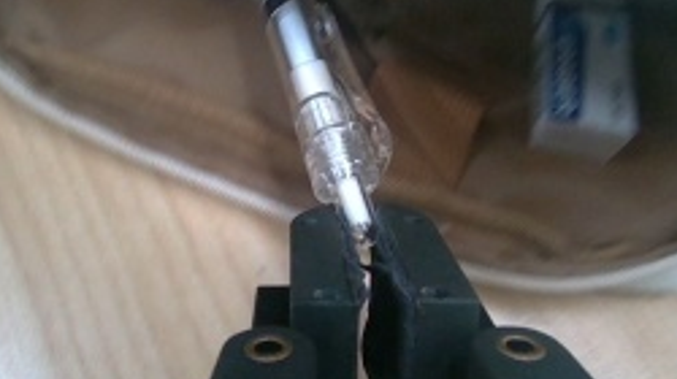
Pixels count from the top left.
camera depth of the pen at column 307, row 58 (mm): 106
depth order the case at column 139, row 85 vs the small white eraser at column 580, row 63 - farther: case
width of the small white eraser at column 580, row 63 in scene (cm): 2
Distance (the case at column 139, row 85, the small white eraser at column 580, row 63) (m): 0.10
